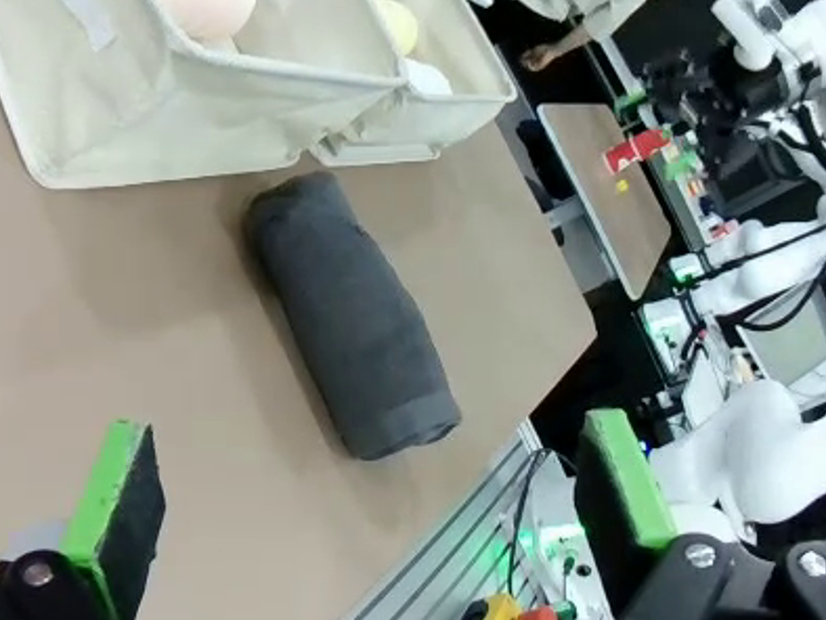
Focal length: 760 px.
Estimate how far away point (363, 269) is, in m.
0.517
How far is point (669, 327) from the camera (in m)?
2.028
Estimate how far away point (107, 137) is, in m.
0.410
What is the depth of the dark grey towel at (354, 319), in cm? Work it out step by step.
Actual size: about 19.7 cm
Endpoints: (290, 183), (413, 444)
Size in the image = sqrt((413 - 290)^2 + (444 - 183)^2) = 289 px
Distance from the camera = focal length * actual size / size in the image = 760 * 19.7 / 289 = 51.8 cm
